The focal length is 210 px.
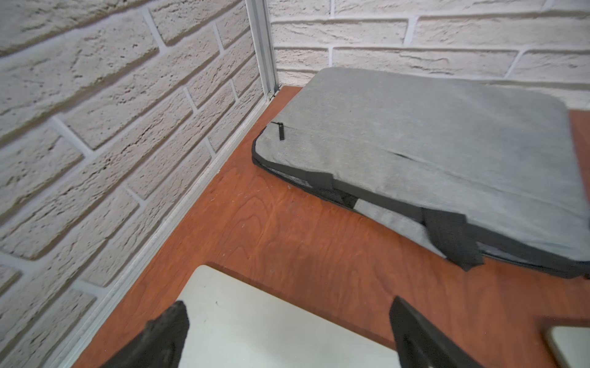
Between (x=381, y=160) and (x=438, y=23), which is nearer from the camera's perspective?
(x=381, y=160)

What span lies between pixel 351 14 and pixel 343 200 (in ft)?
1.133

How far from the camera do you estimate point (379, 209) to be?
244 mm

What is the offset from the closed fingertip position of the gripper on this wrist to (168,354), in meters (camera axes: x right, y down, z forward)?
(-0.048, 0.010, -0.015)

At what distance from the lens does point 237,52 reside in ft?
1.350

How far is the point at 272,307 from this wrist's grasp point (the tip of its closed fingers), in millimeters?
137

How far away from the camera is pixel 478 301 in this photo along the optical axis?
0.198m

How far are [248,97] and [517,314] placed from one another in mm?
514

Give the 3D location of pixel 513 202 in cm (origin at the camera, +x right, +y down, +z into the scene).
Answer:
(23.6, 1.5, 21.8)

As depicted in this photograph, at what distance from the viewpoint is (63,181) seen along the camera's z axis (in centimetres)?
22.5

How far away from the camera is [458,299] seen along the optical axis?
0.201 metres

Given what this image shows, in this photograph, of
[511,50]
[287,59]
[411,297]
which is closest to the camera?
[411,297]

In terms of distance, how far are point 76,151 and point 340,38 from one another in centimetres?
46.4

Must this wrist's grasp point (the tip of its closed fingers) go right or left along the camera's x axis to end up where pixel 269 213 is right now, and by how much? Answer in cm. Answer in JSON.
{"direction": "left", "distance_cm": 3.2}

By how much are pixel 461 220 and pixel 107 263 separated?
435 mm

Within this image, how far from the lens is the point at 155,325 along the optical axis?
0.247ft

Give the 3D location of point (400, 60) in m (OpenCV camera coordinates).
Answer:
(0.213, -0.233, 0.404)

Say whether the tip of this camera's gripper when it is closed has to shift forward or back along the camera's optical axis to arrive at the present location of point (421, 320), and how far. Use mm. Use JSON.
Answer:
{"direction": "back", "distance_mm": 20}

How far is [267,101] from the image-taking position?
495 mm

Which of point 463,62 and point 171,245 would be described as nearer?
point 171,245

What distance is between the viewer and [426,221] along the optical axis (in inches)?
8.59

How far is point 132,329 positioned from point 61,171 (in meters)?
0.179

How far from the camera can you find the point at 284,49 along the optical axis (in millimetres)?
491

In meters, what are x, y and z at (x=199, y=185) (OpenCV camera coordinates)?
(-0.168, -0.002, 0.380)

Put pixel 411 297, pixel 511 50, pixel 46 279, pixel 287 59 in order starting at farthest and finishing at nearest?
1. pixel 287 59
2. pixel 511 50
3. pixel 46 279
4. pixel 411 297

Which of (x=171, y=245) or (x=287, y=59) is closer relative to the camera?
(x=171, y=245)

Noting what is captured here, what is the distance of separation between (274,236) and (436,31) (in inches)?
16.57
